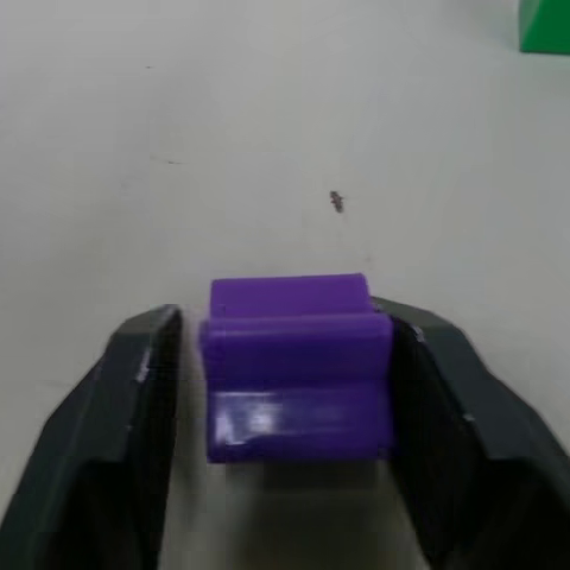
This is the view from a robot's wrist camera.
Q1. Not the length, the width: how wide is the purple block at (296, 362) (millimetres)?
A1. 31 mm

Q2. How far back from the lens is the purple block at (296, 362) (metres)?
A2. 0.08 m

